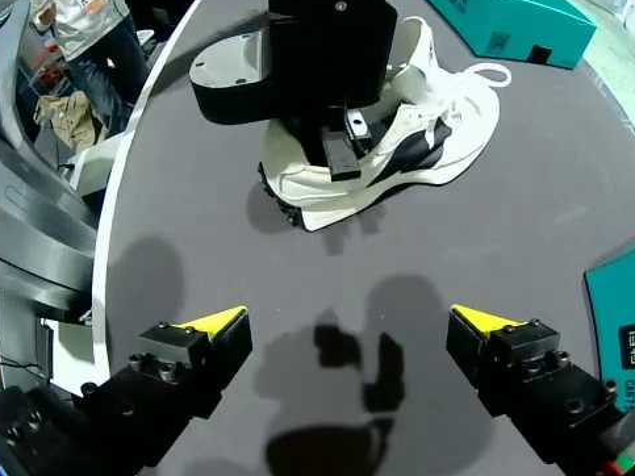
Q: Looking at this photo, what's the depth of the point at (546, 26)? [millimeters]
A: 254 mm
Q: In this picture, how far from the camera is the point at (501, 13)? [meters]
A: 0.259 m
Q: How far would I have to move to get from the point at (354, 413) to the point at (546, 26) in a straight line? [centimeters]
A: 65.0 cm
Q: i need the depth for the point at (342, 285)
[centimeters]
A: 26.5 cm
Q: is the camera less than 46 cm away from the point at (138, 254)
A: Yes
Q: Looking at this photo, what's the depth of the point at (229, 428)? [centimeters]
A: 22.9 cm
